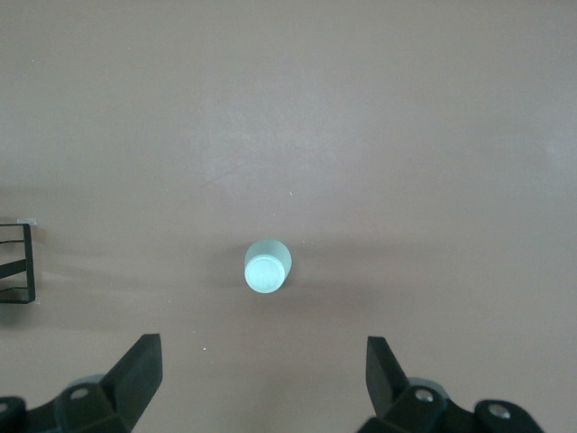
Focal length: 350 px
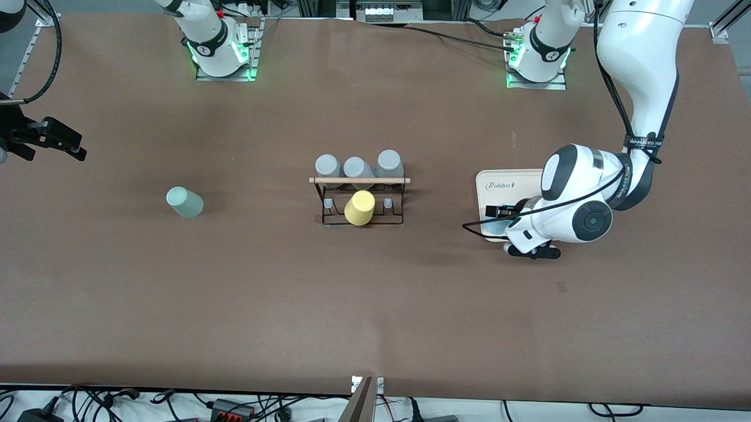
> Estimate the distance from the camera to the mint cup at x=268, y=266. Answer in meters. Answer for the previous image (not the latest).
0.486 m
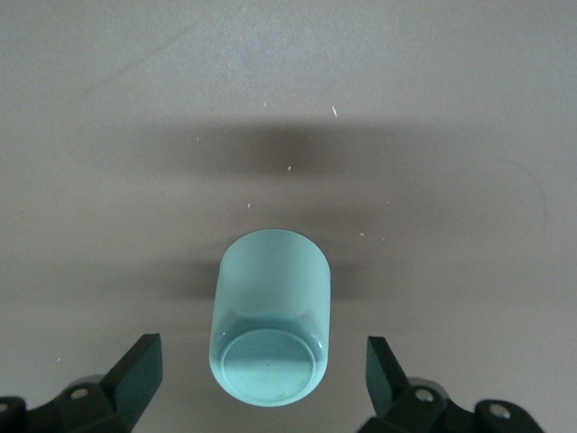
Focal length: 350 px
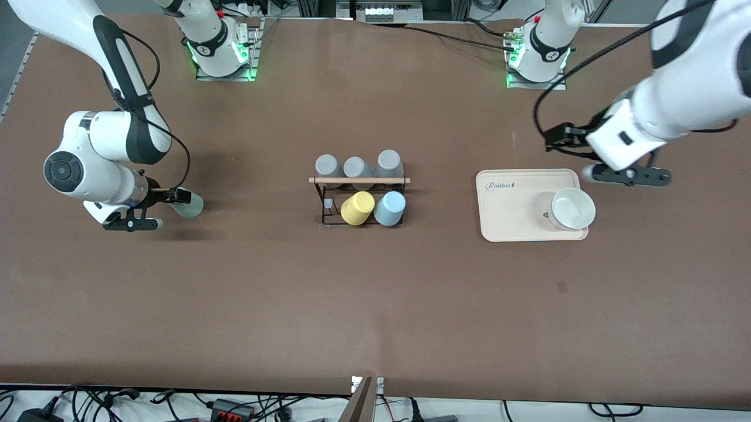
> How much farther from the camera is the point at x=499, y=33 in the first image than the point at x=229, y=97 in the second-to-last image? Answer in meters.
0.336 m
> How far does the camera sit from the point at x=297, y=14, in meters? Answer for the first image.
0.532 m
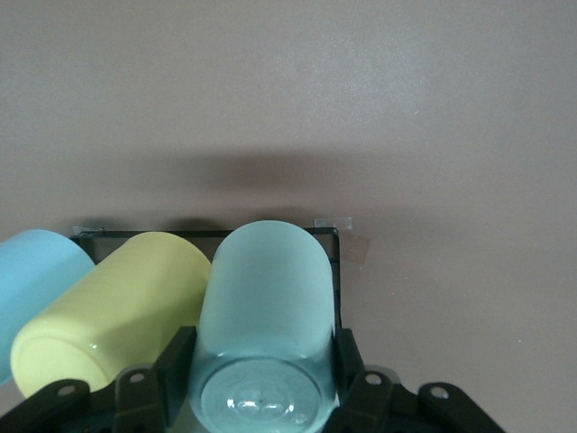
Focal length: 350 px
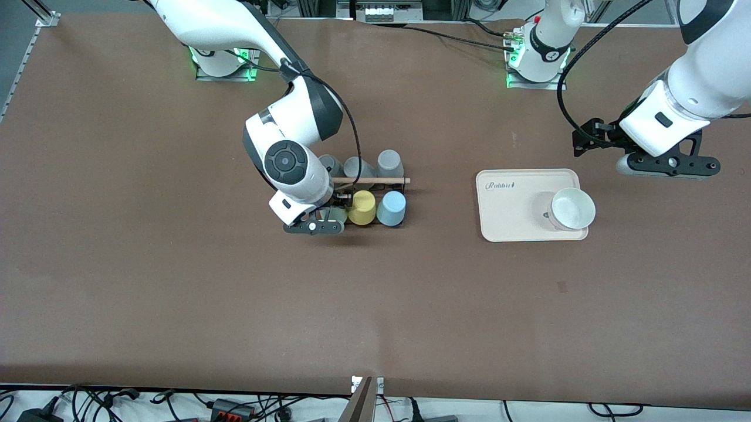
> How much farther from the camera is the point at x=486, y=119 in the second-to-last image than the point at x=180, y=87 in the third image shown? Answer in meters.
0.058 m
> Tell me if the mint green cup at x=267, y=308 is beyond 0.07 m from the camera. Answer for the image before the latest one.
Yes
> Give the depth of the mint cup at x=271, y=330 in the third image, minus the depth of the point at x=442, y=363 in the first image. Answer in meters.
-0.437 m
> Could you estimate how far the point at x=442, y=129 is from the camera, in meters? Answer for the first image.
0.550 m
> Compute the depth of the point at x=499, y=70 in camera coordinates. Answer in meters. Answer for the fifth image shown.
0.246 m
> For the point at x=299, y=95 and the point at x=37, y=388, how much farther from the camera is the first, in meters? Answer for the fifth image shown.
0.123 m
